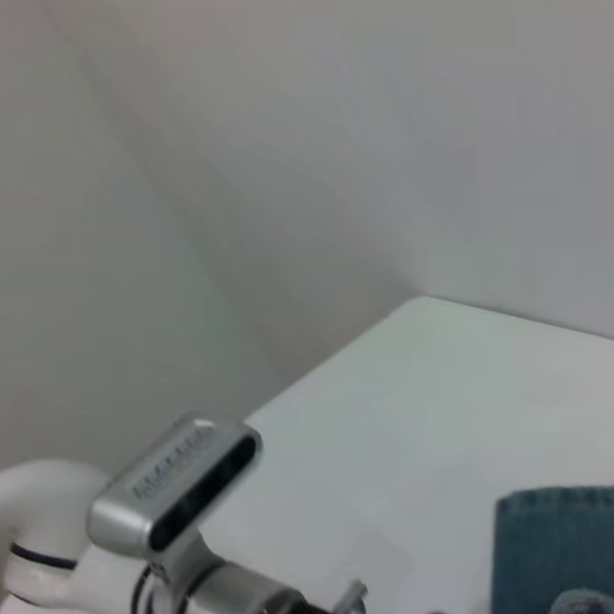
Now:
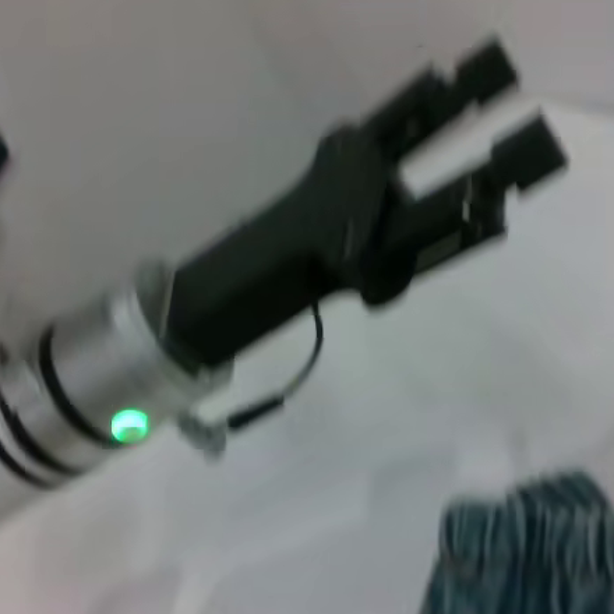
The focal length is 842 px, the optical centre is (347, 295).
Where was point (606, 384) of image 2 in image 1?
[484, 495]
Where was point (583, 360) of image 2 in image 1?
[470, 481]
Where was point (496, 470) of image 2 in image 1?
[419, 558]
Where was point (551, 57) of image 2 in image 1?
[435, 270]
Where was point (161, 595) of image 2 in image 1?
out of view
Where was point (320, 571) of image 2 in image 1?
out of view
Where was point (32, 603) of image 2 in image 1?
out of view
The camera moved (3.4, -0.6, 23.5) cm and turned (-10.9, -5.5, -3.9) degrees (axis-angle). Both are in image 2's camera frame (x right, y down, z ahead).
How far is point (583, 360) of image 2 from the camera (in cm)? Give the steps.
Match in image 1: (470, 481)
Lens distortion: small
Without the rotation = (470, 481) rotated by (10.9, 5.5, 3.9) degrees = (543, 330)
Disparity in x = 543 - 583 = -40 px
Pixels from centre = 543 - 347 = 196 px
Depth = (focal length * move right - pixels from centre * move ahead) / disparity = (842 * 3.4 - 196 * 23.5) / (-40) = (2862.8 - 4606) / (-40) = -1743.2 / (-40) = 43.6 cm
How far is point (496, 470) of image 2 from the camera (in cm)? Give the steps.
Match in image 1: (419, 558)
Lens distortion: small
Without the rotation = (419, 558) rotated by (10.9, 5.5, 3.9) degrees = (485, 399)
Disparity in y = 399 - 470 = -71 px
Pixels from centre = 399 - 295 = 104 px
Depth = (focal length * move down - pixels from centre * move ahead) / disparity = (842 * (-0.6) - 104 * 23.5) / (-71) = (-505.2 - 2444) / (-71) = -2949.2 / (-71) = 41.5 cm
